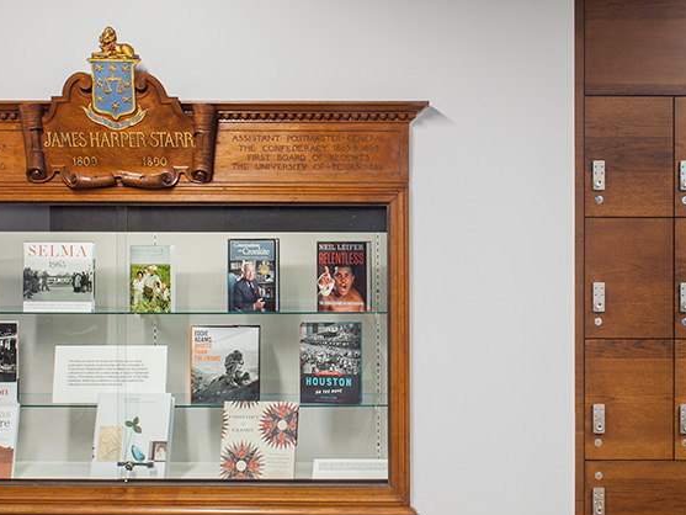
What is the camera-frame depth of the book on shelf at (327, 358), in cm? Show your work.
Edge pixels: (330, 321), (330, 405)
Actual size parallel to the image plane ~ 35.1 cm
Apparent size = 405 - 321 = 84 px
Focal length ~ 870 px
Distance from the camera = focal length * actual size / apparent size = 870 * 35.1 / 84 = 363.5 cm
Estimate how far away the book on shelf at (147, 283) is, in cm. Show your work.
Edge pixels: (150, 245), (150, 313)
Actual size parallel to the image plane ~ 28.4 cm
Apparent size = 313 - 245 = 68 px
Distance from the camera = focal length * actual size / apparent size = 870 * 28.4 / 68 = 363.4 cm
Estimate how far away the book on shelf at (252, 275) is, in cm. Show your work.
Edge pixels: (252, 238), (252, 312)
Actual size parallel to the image plane ~ 31.0 cm
Apparent size = 312 - 238 = 74 px
Distance from the camera = focal length * actual size / apparent size = 870 * 31.0 / 74 = 364.5 cm
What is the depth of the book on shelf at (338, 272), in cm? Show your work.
Edge pixels: (341, 241), (341, 312)
Actual size parallel to the image plane ~ 29.5 cm
Apparent size = 312 - 241 = 71 px
Distance from the camera = focal length * actual size / apparent size = 870 * 29.5 / 71 = 361.5 cm
